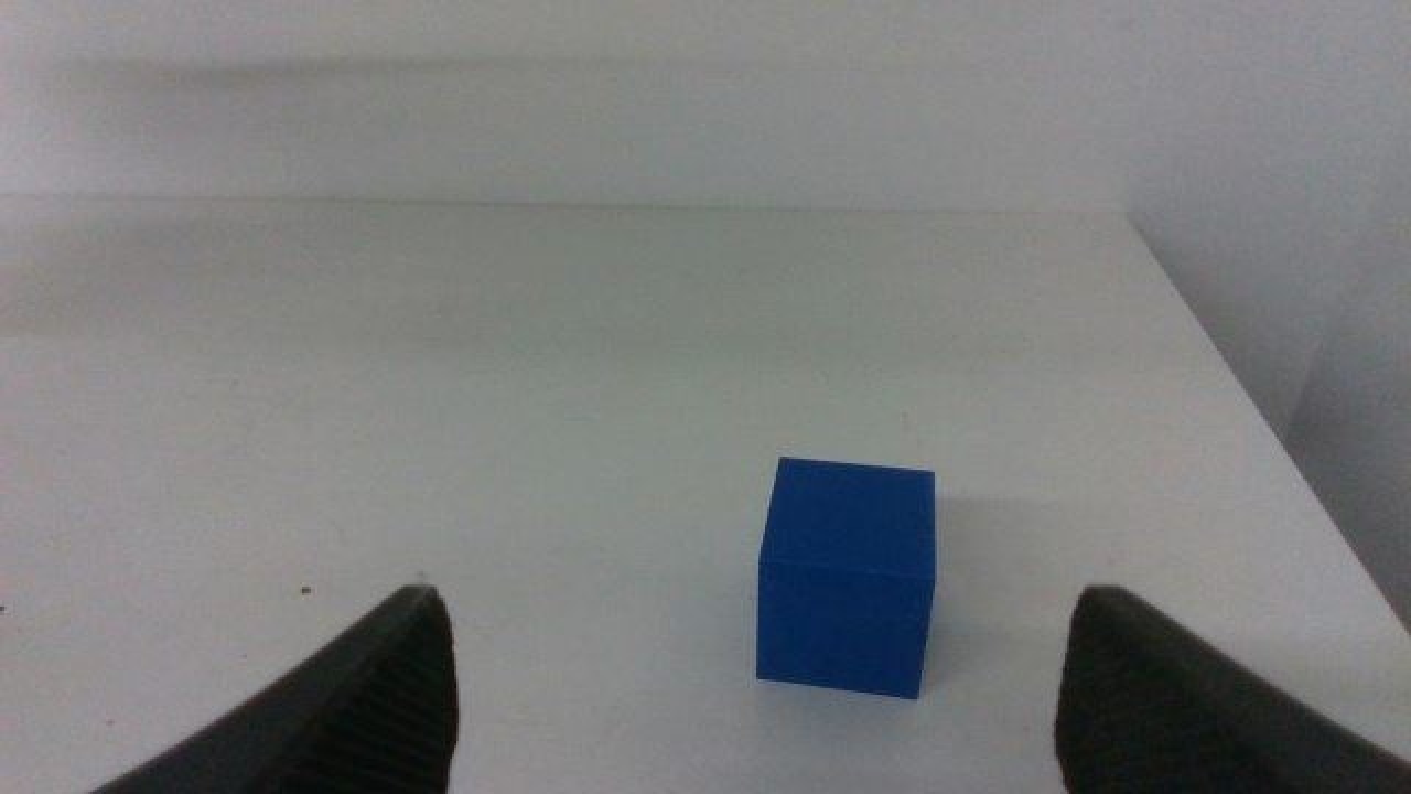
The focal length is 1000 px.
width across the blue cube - 2 inches
